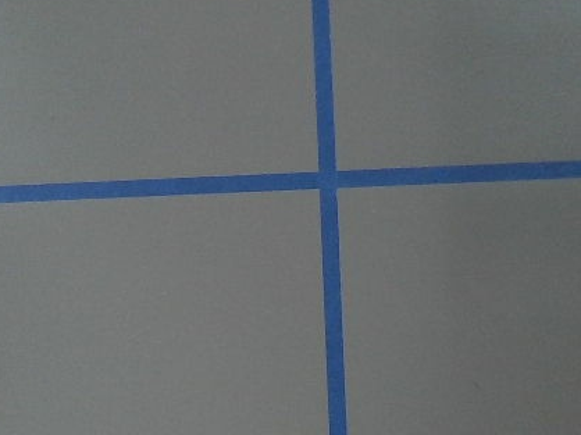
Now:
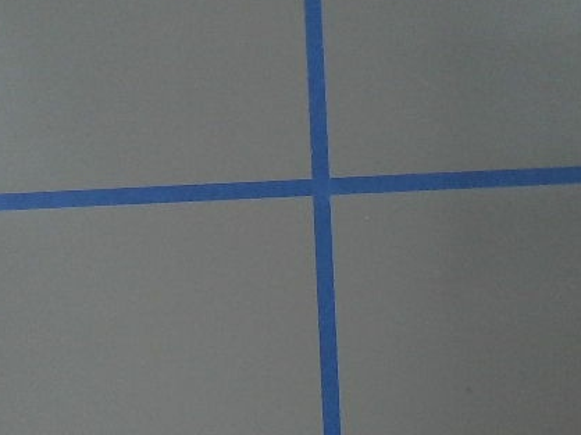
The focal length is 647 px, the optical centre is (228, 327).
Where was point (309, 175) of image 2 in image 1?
[316, 168]
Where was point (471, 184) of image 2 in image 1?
[479, 178]
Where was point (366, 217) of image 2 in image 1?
[372, 211]
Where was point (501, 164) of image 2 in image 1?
[508, 158]
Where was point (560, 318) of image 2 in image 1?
[568, 314]
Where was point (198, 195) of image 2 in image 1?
[203, 188]
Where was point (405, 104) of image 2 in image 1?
[412, 97]
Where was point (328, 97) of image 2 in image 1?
[335, 90]
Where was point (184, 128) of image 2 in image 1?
[189, 120]
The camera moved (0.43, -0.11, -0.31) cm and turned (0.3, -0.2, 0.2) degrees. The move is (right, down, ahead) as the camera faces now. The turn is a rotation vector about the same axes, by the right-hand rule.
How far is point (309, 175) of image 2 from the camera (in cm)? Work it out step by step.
In image 1: (316, 168)
Lens distortion: small
With the camera's turn undone = (316, 168) rotated by (-0.3, 0.2, -0.2) degrees = (318, 171)
Shift in x = 318 - 309 = 9 px, too small to triangulate
Estimated depth: about 37.1 cm
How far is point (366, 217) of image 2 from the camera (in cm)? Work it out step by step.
In image 1: (372, 211)
Lens distortion: small
With the camera's turn undone = (372, 211) rotated by (-0.3, 0.2, -0.2) degrees = (374, 214)
Shift in x = 374 - 366 = 8 px, too small to triangulate
Estimated depth: about 36.9 cm
